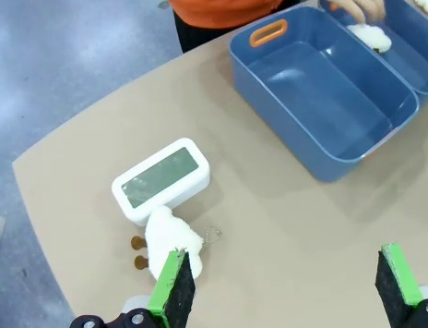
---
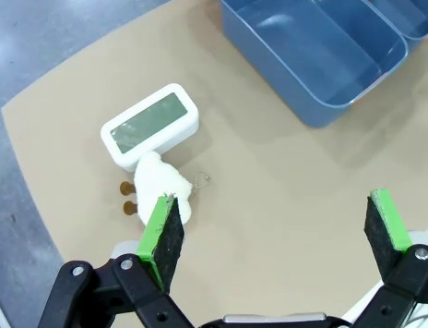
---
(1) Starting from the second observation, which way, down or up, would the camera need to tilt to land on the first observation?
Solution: up
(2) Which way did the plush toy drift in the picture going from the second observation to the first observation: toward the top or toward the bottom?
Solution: toward the bottom
